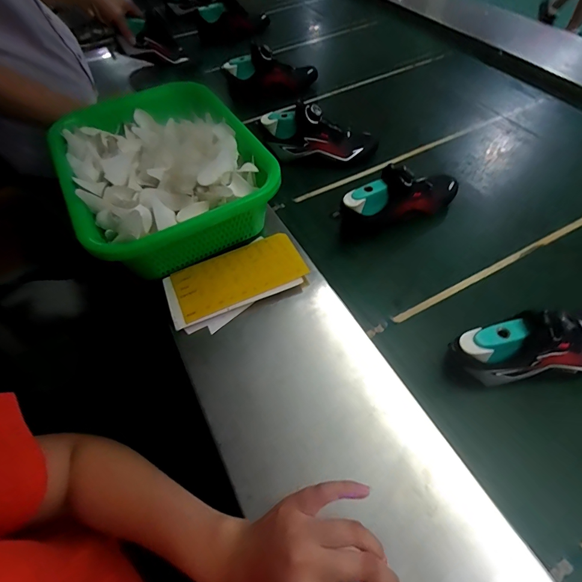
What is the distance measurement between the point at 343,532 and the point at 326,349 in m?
0.25

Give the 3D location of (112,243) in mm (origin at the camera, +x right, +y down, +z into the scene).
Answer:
(-225, -60, 452)

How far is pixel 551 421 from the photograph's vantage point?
1.469 feet

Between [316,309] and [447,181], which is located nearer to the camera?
[316,309]

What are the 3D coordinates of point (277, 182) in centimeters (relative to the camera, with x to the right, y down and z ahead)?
(-1.9, -15.6, 51.5)

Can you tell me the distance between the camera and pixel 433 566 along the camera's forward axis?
13.56 inches

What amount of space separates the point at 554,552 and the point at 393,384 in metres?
0.22

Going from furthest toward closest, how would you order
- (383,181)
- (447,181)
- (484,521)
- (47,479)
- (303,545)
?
(447,181) > (383,181) > (484,521) > (47,479) > (303,545)

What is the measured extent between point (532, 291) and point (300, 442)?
1.371 feet

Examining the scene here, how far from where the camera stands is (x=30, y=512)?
307mm

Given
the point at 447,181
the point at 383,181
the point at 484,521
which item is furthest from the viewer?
the point at 447,181

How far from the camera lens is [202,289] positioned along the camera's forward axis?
1.732 feet

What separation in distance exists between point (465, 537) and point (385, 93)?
937mm

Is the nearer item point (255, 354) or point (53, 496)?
point (53, 496)

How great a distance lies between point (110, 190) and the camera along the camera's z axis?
52.6cm

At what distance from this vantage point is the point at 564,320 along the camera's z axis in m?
0.40

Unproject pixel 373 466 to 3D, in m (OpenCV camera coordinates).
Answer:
(0.091, 0.192, 0.393)

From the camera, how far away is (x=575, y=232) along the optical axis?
60.4 centimetres

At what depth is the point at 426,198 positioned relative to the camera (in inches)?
24.10

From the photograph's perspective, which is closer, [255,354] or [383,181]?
[255,354]

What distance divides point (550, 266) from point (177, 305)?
1.905ft

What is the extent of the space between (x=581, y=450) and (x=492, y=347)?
6.61 inches

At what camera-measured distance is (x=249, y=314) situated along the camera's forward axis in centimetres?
51.4
